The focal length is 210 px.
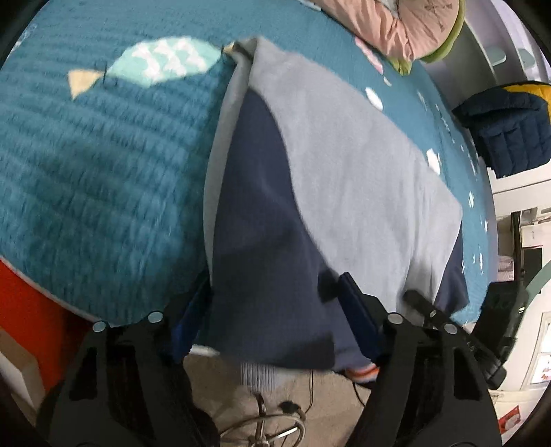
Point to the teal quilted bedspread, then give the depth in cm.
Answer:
[103, 172], 9.4 cm

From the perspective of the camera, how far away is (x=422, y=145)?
1.110 ft

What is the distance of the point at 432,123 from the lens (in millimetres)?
427

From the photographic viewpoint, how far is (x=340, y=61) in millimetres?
242

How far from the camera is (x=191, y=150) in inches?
4.93

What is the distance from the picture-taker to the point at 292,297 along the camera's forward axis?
100 mm

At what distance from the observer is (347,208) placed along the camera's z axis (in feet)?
0.514

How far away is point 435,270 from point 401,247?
95mm

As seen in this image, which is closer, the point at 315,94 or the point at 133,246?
the point at 133,246

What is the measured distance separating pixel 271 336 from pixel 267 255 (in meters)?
0.041

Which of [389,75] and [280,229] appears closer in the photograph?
[280,229]

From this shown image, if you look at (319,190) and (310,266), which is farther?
(319,190)

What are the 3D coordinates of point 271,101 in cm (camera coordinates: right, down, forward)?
(-0.3, -8.5, 13.2)

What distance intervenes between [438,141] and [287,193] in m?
0.566

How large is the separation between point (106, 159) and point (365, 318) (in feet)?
0.545

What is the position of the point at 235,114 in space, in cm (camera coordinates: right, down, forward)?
(-2.8, -7.4, 13.1)

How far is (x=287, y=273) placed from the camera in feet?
0.337

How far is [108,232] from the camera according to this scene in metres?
0.093
